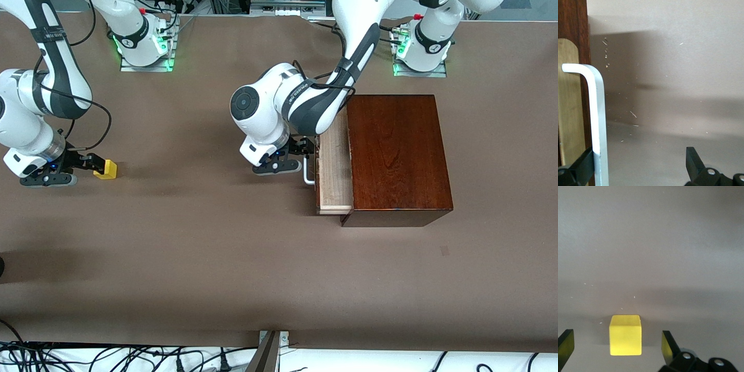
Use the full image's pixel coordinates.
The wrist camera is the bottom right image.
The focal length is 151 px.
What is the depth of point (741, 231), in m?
0.256
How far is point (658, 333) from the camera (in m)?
0.281
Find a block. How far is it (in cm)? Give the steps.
Pixel: (625, 335)
Opposite edges: (625, 314), (625, 355)
Size in pixels = 355 - 314 = 41 px
Real size: about 6.6 cm
Depth = focal length * real size / size in pixels = 151 * 6.6 / 41 = 24.3 cm
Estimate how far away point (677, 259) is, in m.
0.262
